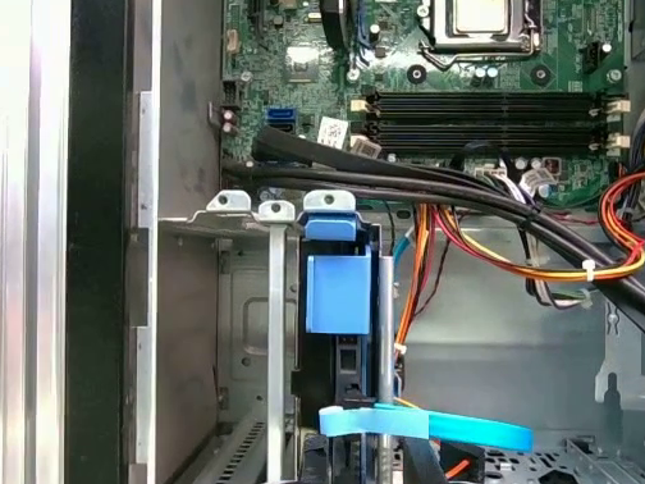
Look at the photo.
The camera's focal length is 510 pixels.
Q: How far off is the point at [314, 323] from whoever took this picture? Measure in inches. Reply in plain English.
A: The distance between the camera and the point at [314, 323] comes out to 6.6 in.
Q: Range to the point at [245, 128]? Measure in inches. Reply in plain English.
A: From the look of it, the point at [245, 128] is 12.5 in from the camera.
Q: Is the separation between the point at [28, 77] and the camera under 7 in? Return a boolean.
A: False
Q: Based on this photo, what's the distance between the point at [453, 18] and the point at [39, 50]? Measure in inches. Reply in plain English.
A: Straight-line distance, the point at [453, 18] to the point at [39, 50]: 10.7 in.
